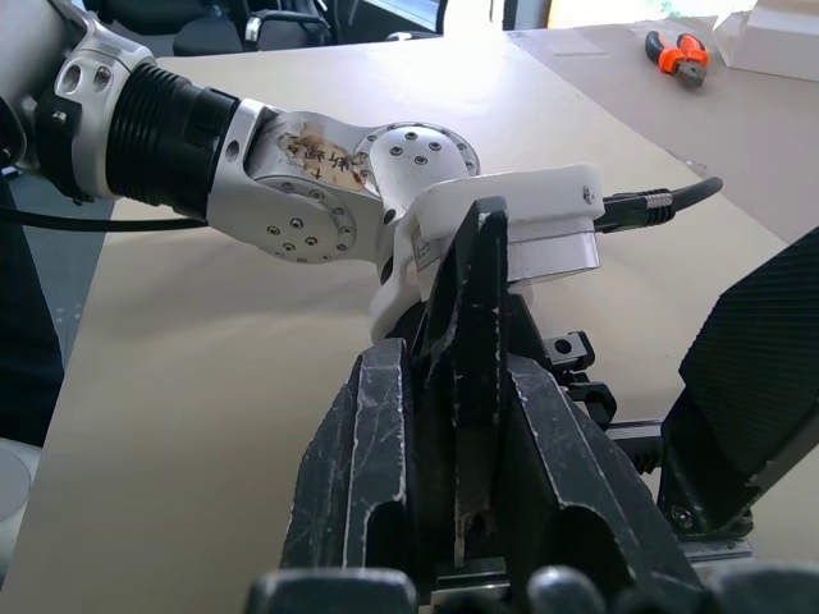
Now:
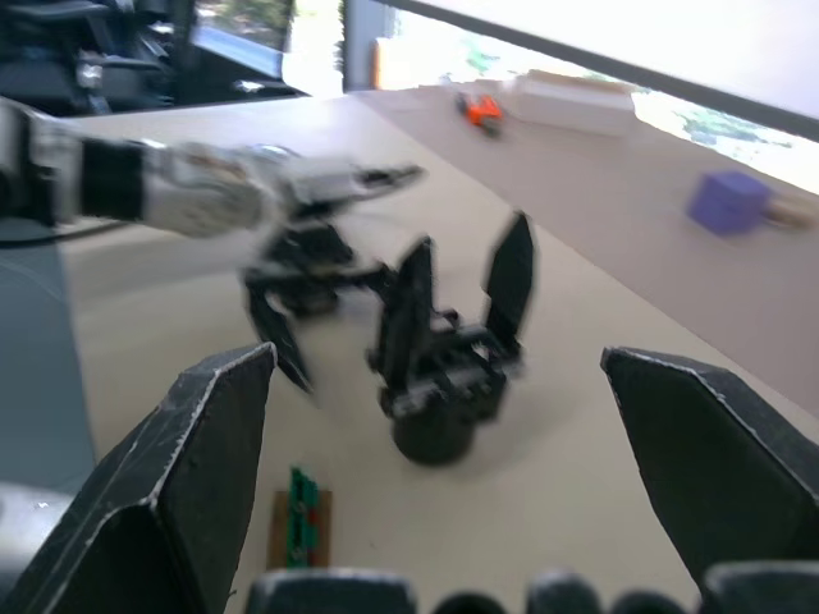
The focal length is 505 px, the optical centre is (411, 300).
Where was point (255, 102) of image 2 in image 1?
[391, 42]
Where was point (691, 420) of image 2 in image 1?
on the gripper
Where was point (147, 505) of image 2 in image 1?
on the gripper
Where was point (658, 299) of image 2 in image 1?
out of view
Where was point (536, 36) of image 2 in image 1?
out of view
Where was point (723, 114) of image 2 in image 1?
out of view
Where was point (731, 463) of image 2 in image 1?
on the gripper
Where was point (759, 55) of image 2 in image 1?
out of view
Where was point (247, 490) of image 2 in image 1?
on the gripper
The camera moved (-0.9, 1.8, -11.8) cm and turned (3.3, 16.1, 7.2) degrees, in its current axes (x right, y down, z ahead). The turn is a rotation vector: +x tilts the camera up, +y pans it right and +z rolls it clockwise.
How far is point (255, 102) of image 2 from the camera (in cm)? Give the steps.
In image 1: (391, 42)
Lens distortion: small
With the camera's turn undone = (391, 42) rotated by (-3.3, -16.1, -7.2) degrees = (214, 77)
Shift in x = 214 − 255 = -41 px
Pixels from centre = 214 − 411 = -197 px
Depth = (focal length × move right − pixels from centre × move ahead) / shift = (505 × (-0.9) − (-197) × (-11.8)) / (-41) = (-454.5 − 2324.6) / (-41) = -2779.1 / (-41) = 67.8 cm
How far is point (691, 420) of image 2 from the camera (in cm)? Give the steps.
In image 1: it moves with the camera, so can't triangulate
Depth by eye ≈ 7.5 cm
